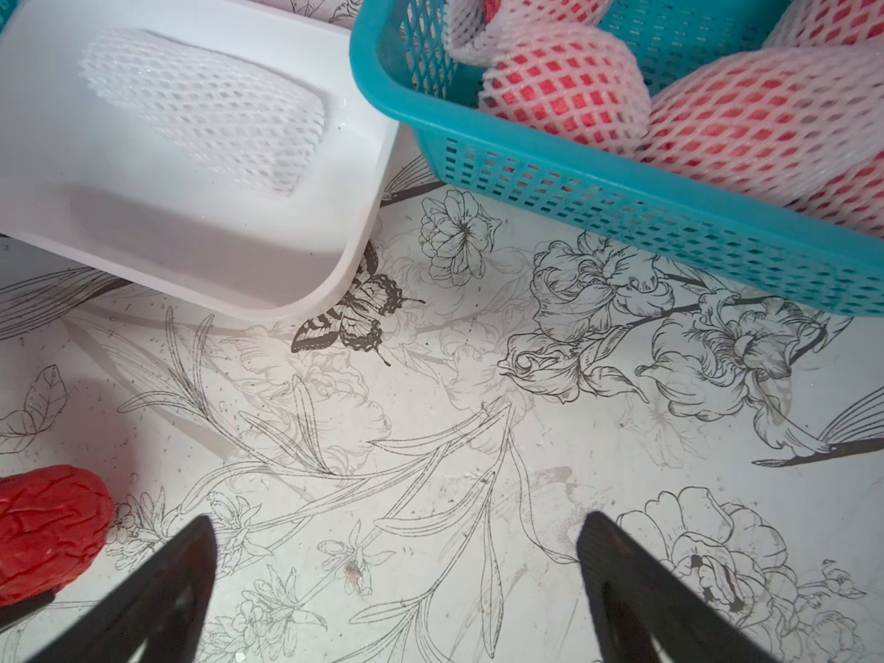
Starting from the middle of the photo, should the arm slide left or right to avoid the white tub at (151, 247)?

Right.

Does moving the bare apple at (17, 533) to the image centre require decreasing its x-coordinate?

No.

